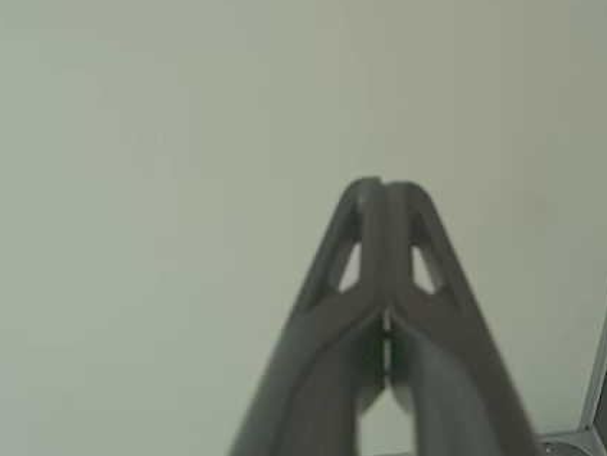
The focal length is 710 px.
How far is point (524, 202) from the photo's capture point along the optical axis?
798 mm

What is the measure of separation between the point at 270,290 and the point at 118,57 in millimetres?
321

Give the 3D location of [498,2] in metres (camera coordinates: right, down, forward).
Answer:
(0.193, -0.225, 0.674)

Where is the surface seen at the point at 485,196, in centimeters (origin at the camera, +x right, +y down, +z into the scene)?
(21.0, -3.6, 79.3)

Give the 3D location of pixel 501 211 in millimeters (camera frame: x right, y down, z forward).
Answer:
(231, -20, 804)

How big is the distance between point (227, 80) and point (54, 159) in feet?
0.653

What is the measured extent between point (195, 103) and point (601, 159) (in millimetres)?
453

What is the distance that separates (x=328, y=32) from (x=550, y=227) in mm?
355

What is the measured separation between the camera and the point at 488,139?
2.476 feet

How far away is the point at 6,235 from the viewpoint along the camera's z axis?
788 mm

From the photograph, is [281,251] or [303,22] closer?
[303,22]

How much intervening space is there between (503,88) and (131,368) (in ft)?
1.839

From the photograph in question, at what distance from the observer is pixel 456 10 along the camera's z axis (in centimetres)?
67.9

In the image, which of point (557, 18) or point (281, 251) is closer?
point (557, 18)

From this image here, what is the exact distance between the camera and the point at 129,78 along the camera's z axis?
708mm

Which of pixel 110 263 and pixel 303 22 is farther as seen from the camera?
pixel 110 263

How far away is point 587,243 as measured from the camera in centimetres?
82.9

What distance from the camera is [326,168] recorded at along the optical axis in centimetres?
76.9

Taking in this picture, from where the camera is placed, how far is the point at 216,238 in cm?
81.2

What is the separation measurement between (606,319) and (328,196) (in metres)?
0.417

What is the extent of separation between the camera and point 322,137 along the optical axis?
750 millimetres
